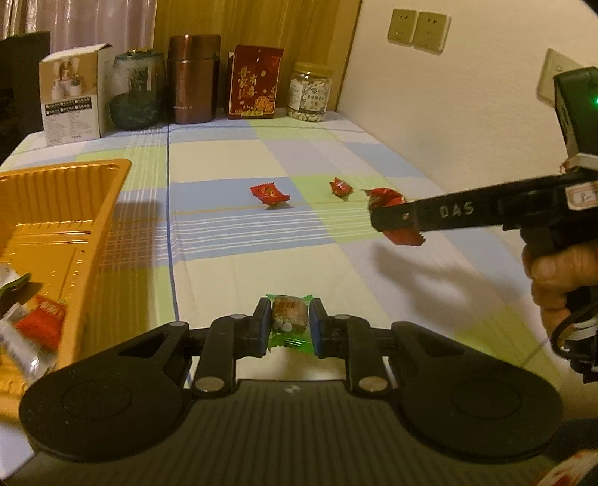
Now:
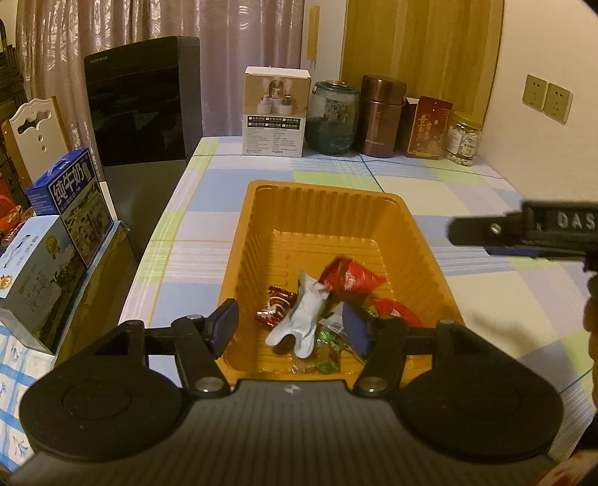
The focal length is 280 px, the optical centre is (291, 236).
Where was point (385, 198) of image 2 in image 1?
[109, 166]
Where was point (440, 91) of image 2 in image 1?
[279, 39]
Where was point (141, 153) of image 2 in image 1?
out of view
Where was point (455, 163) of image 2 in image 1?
[298, 120]
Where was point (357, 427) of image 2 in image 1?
on the gripper
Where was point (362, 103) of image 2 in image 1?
[169, 66]
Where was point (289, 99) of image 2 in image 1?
[78, 78]
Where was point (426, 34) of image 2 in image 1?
out of view
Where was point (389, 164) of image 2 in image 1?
[200, 129]
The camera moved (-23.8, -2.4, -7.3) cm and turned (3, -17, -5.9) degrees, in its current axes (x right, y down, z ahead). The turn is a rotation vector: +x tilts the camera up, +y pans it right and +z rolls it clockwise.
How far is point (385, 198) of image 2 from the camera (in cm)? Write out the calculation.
Match in image 1: (109, 166)
Lens distortion: too large to triangulate
Depth by eye ≈ 37.3 cm
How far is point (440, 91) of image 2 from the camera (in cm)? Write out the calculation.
Match in image 1: (279, 39)
Lens distortion: too large to triangulate
Depth by eye ≈ 63.6 cm
